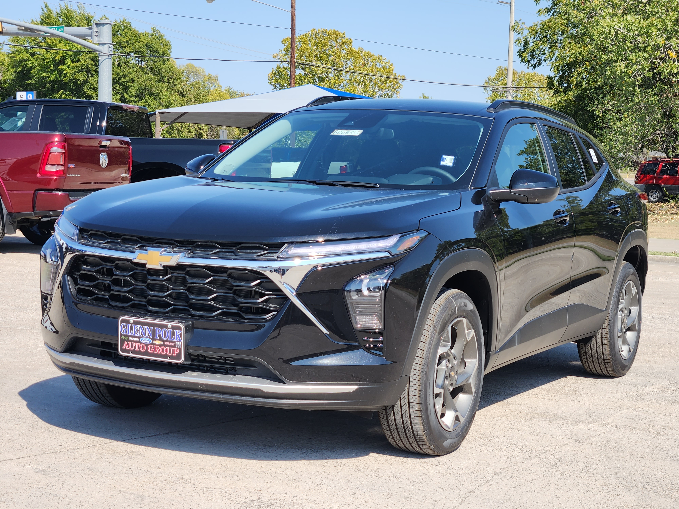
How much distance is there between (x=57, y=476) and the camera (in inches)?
139

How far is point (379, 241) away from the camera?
352 cm

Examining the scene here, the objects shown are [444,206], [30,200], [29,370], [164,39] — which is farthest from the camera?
[164,39]

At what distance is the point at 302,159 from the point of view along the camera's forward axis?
198 inches

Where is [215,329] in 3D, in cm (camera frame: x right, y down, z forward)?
(-54, 32, 349)

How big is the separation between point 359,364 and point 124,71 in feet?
230

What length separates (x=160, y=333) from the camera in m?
3.56

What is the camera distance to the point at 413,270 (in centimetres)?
358

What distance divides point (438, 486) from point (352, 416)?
46.2 inches

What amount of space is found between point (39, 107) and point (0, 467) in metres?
10.5

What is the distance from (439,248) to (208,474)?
1.47 meters

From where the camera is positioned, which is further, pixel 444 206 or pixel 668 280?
pixel 668 280

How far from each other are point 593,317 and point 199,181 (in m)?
2.87

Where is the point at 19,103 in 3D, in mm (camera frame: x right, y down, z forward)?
(-5099, -2410, 12883)

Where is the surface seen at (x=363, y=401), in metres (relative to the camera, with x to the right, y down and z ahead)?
(0.10, 0.64, 3.55)

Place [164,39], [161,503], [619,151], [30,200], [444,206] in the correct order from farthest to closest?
[164,39] → [619,151] → [30,200] → [444,206] → [161,503]

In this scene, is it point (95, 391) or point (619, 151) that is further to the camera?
point (619, 151)

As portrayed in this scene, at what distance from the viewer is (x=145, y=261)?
3.57 m

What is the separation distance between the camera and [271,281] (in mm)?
3418

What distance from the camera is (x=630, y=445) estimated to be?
14.4ft

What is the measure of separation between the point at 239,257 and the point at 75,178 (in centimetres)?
860

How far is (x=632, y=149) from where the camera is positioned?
28.0 m

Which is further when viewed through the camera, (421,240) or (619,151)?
(619,151)
